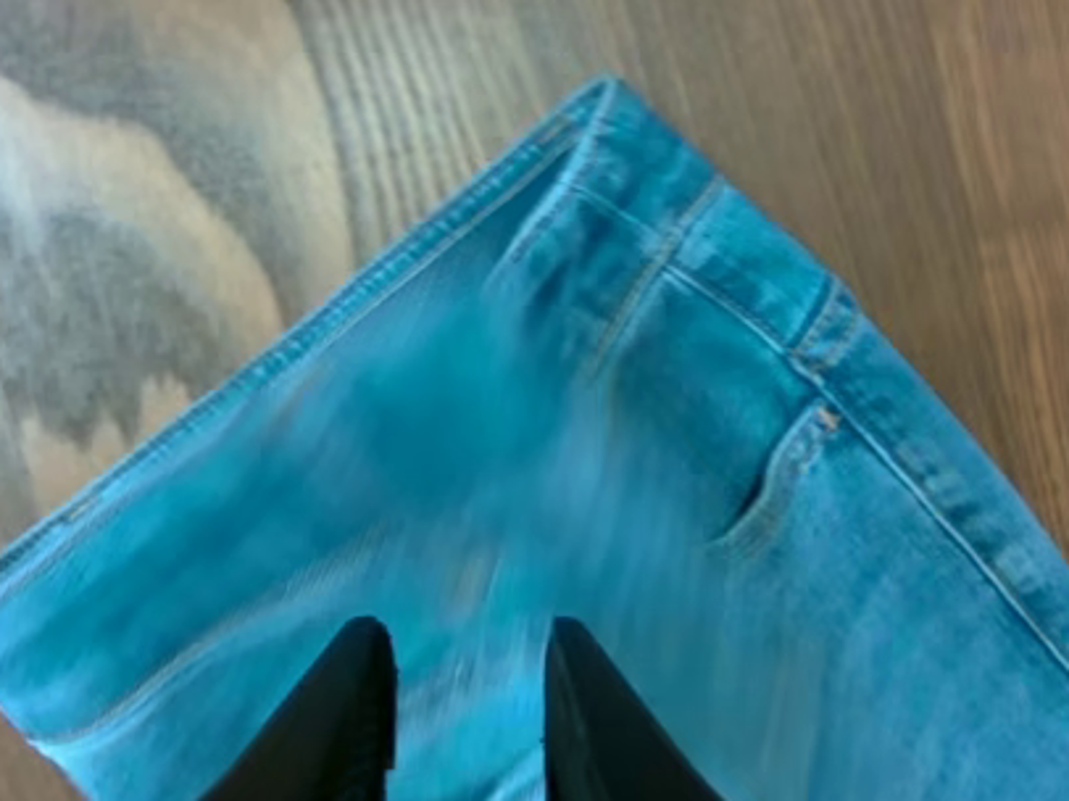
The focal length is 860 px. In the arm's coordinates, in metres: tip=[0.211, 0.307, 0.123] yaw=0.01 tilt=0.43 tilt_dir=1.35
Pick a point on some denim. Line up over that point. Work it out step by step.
Denim: pixel (591, 422)
Going straight down, the gripper lands at: (415, 464)
Gap right in the picture ≈ 0.048 m
Gap up in the picture ≈ 0.012 m
Picture right, in the arm's axes = (cos(yaw), sin(yaw)) = (cos(0.01), sin(0.01)) = (1.000, 0.010)
Picture up, in the arm's axes = (-sin(yaw), cos(yaw)) = (-0.010, 1.000)
Move = gap right × picture right + gap up × picture up = 0.048 × (1.000, 0.010) + 0.012 × (-0.010, 1.000) = (0.048, 0.012) m
Target = tip + move = (0.211, 0.307) + (0.048, 0.012) = (0.259, 0.319) m
Length of the move = √(0.048² + 0.012²) = 0.049 m
Lined up before the move (within 0.02 m)? 0.049 ≥ 0.02, so no
